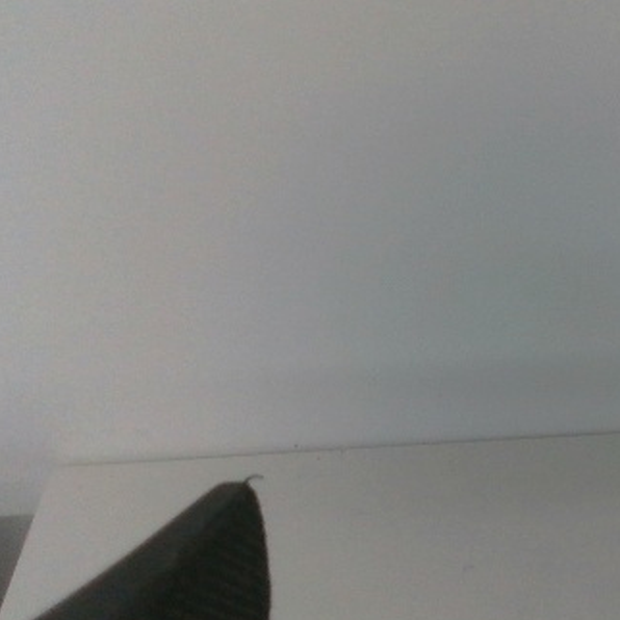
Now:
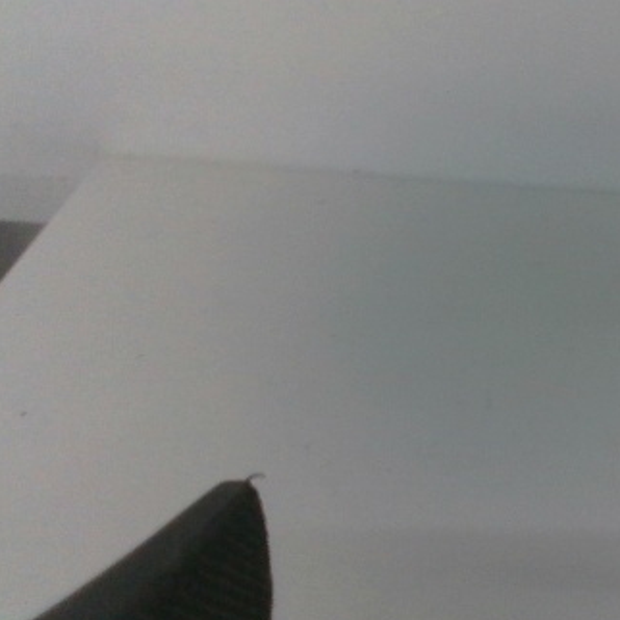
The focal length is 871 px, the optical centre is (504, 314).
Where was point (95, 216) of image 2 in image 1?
[65, 563]
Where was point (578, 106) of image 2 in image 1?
[505, 377]
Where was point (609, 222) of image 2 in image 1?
[542, 485]
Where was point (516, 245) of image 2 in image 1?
[456, 539]
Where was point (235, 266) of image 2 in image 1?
hidden
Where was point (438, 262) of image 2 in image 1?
[383, 582]
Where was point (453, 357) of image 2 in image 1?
out of view
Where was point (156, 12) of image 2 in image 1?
[98, 359]
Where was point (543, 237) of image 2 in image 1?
[481, 522]
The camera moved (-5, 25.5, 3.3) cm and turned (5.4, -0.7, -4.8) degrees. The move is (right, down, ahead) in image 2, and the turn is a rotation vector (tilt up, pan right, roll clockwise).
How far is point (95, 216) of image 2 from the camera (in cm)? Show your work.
Match in image 1: (65, 563)
Lens distortion: small
With the camera's turn undone = (65, 563) rotated by (-5.4, 0.7, 4.8) degrees = (42, 614)
Parallax in y = 614 − 216 = 398 px
Pixels from centre = 614 − 314 = 300 px
Depth = (focal length × move down − pixels from centre × move ahead) ÷ parallax = (871 × 25.5 − 300 × 3.3) ÷ 398 = (22210.5 − 990) ÷ 398 = 21220.5 ÷ 398 = 53.3 cm
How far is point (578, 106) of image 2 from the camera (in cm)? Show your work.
Match in image 1: (505, 377)
Lens distortion: small
With the camera's turn undone = (505, 377) rotated by (-5.4, 0.7, 4.8) degrees = (507, 461)
Parallax in y = 461 − 106 = 355 px
Pixels from centre = 461 − 314 = 147 px
Depth = (focal length × move down − pixels from centre × move ahead) ÷ parallax = (871 × 25.5 − 147 × 3.3) ÷ 355 = (22210.5 − 485.1) ÷ 355 = 21725.4 ÷ 355 = 61.2 cm
